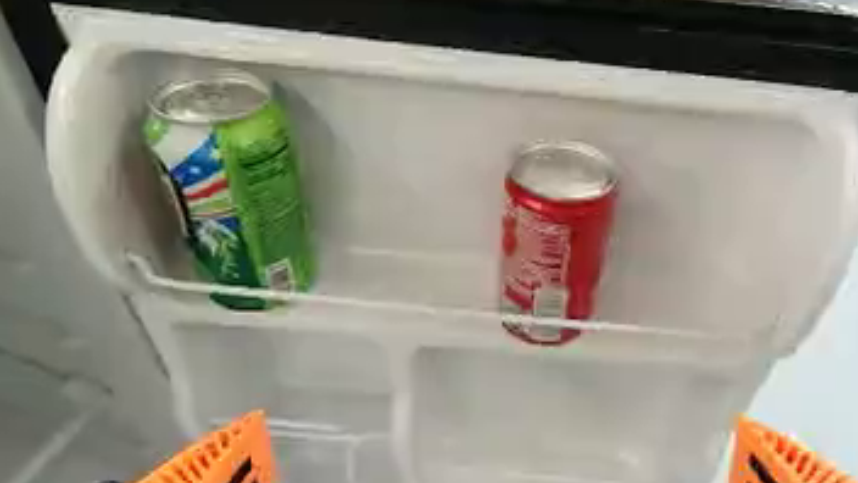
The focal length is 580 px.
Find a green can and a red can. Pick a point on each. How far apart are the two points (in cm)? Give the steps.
Green can: at (244, 186), depth ~ 27.5 cm
Red can: at (556, 240), depth ~ 27.9 cm
Difference in the image plane ~ 15.0 cm
Depth difference = 27.9 - 27.5 = 0.4 cm
Total distance = sqrt(difference in the image plane**2 + depth difference**2) = sqrt(15.0**2 + 0.4**2) = 15.0 cm
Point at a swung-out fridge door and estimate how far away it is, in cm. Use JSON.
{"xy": [547, 432], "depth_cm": 46.0}
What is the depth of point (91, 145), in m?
0.27
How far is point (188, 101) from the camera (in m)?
0.27
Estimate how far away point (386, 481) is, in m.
0.46
